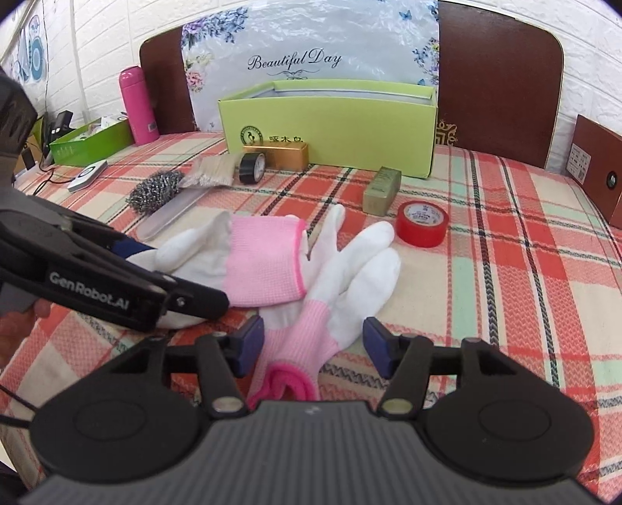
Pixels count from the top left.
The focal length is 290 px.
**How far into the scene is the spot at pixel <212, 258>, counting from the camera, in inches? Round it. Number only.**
8

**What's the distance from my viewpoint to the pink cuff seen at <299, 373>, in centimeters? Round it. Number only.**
12

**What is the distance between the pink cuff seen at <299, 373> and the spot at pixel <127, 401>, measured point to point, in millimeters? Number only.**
80

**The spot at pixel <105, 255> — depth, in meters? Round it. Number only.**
0.10

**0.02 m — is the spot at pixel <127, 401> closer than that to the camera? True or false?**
False.

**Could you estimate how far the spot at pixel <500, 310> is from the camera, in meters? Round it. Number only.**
0.17

